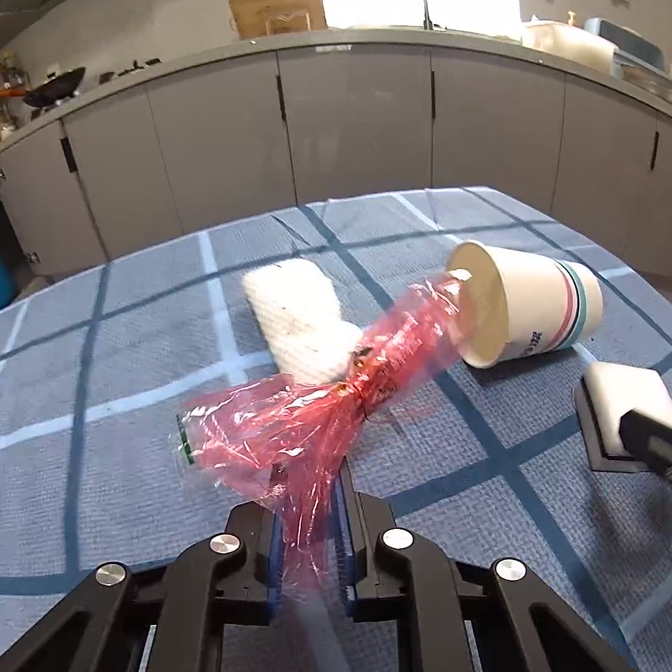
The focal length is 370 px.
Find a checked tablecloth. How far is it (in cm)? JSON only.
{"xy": [25, 417], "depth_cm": 20.3}
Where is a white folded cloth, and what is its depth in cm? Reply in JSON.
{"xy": [303, 320], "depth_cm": 19.6}
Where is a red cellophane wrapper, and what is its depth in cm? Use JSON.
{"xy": [309, 417], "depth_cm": 11.9}
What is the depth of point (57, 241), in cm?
127.1
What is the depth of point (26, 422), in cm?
19.9
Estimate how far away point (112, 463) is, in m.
0.174
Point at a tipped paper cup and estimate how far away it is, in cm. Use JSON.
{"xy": [526, 308], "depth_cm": 15.4}
